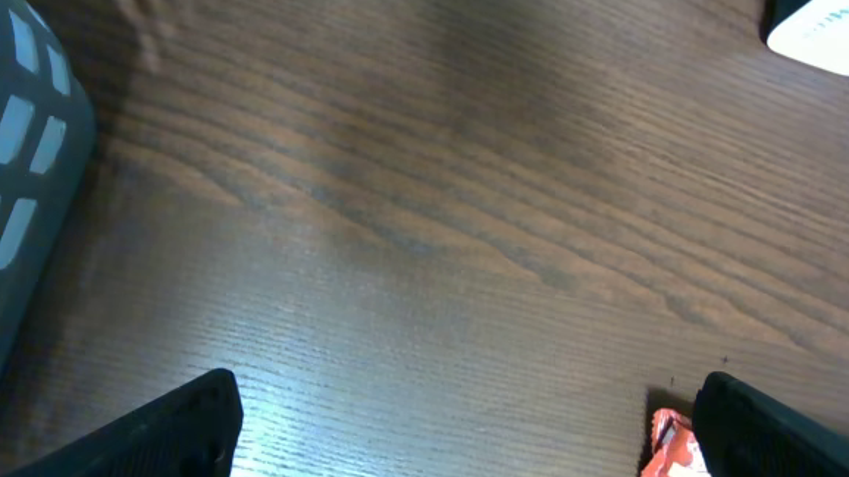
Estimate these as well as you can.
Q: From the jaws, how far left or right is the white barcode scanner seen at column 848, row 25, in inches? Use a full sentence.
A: I need to move sideways to line up with the white barcode scanner seen at column 848, row 25, and the move is 8.9 inches to the right.
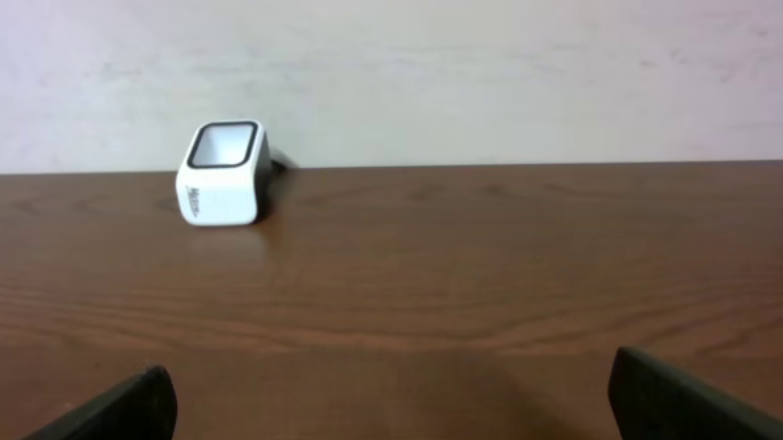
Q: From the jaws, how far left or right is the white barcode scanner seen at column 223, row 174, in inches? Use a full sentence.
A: I need to move sideways to line up with the white barcode scanner seen at column 223, row 174, and the move is 6.9 inches to the left.
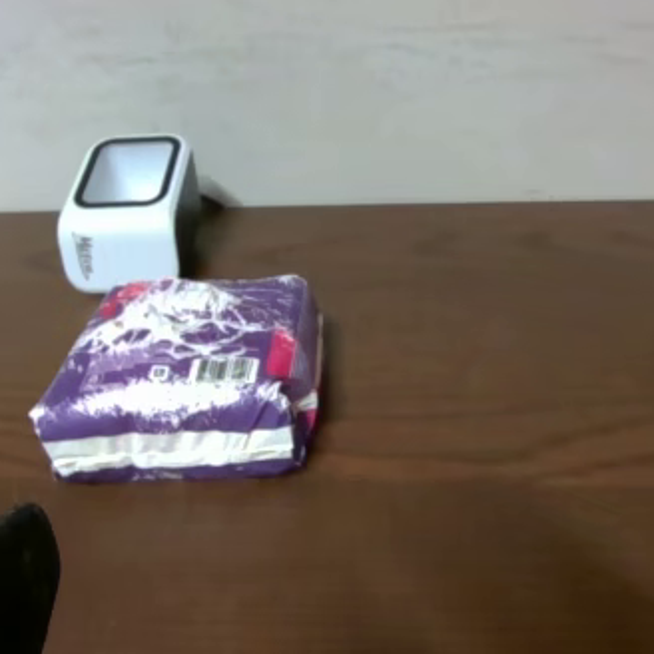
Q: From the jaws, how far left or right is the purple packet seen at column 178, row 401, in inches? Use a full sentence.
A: I need to move sideways to line up with the purple packet seen at column 178, row 401, and the move is 3.5 inches to the left.
